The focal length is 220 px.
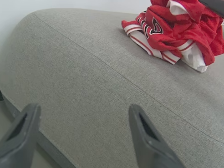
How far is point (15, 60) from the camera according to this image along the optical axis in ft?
1.581

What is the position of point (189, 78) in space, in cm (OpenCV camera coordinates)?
(15.2, -1.0, 44.5)

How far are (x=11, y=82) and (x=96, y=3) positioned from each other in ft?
1.355

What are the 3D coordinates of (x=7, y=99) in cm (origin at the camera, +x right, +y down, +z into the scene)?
(-26.1, 3.8, 52.4)

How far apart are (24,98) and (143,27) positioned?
305 millimetres

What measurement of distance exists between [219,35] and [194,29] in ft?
0.199

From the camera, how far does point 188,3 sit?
0.457 m

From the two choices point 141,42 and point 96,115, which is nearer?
point 96,115

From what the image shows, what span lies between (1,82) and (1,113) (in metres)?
0.132

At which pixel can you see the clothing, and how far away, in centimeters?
[176, 27], 45.0 centimeters

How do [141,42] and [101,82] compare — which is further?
[141,42]

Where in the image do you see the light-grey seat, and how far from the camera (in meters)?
[117,79], 0.390 meters

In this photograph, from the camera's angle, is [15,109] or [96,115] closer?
[96,115]

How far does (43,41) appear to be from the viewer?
1.463 feet

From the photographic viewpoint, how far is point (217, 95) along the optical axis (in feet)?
1.424

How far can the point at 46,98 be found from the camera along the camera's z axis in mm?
450

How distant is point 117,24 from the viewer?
21.31 inches

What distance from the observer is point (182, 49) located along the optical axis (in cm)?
44.8

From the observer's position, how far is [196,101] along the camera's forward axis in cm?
39.0
